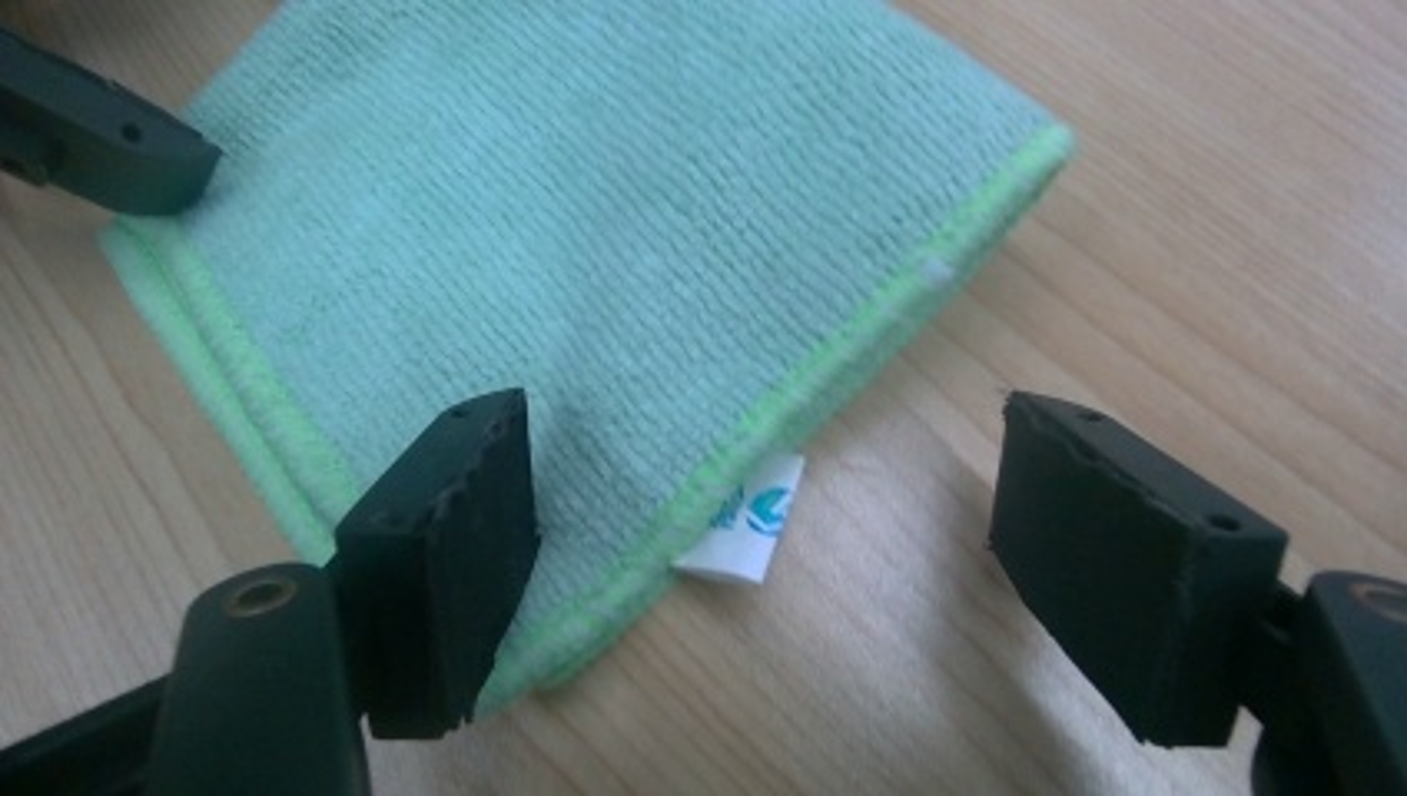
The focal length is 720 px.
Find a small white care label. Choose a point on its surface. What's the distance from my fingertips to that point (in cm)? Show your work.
Where the fingertips would meet: pixel (759, 439), depth ≈ 11.2 cm
Small white care label: pixel (731, 555), depth ≈ 10.4 cm
Ahead = object depth - fingertip depth = 10.4 - 11.2 = -0.8 cm
Right of the fingertips ≈ -0.5 cm
Down from the fingertips ≈ 1.6 cm
Total distance = √(ahead² + right² + down²) = √((-0.8)² + (-0.5)² + 1.6²) = 1.9 cm
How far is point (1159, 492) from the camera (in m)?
0.066
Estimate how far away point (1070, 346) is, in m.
0.120
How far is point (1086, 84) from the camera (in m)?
0.144
